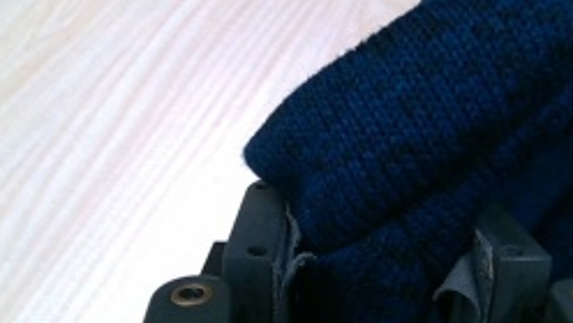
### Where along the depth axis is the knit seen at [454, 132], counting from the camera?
roughly 3.2 inches

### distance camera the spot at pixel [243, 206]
roughly 3.7 inches

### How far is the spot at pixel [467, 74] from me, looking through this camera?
roughly 3.2 inches

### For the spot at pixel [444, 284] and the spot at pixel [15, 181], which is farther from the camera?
the spot at pixel [15, 181]

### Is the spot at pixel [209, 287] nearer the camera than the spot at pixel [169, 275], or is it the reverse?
the spot at pixel [209, 287]

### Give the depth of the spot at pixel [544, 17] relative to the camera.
roughly 3.2 inches

